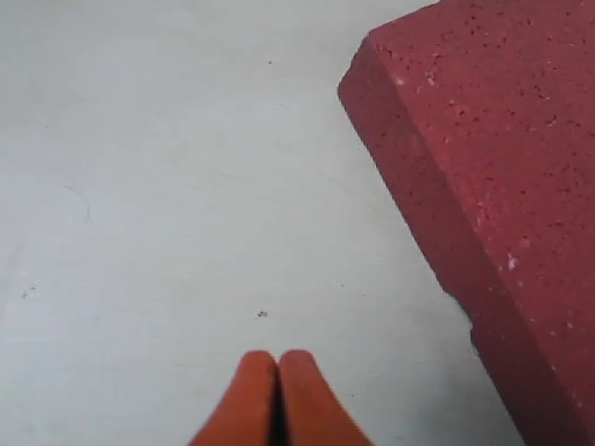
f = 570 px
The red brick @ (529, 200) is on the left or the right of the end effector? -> right
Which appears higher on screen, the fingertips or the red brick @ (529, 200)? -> the red brick @ (529, 200)
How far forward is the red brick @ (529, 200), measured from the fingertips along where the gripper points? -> around 9.7 cm
